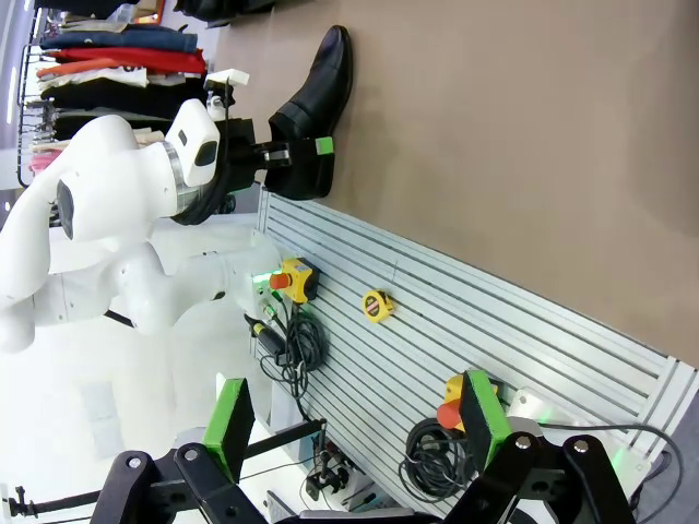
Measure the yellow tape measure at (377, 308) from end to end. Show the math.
True size ≈ 6.0 cm
Endpoints: (369, 291), (383, 319)
Size in the image = √((383 − 369)² + (319 − 291)²) = 31 px
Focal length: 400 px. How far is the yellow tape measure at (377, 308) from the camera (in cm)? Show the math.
Distance from the camera = focal length × true size ÷ size in the image = 400 × 6.0 ÷ 31 = 77.4 cm
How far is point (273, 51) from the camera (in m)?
0.690
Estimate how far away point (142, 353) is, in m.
1.704
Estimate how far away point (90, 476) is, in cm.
147.9
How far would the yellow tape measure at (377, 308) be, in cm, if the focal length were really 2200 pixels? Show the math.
Distance from the camera = focal length × true size ÷ size in the image = 2200 × 6.0 ÷ 31 = 425.8 cm
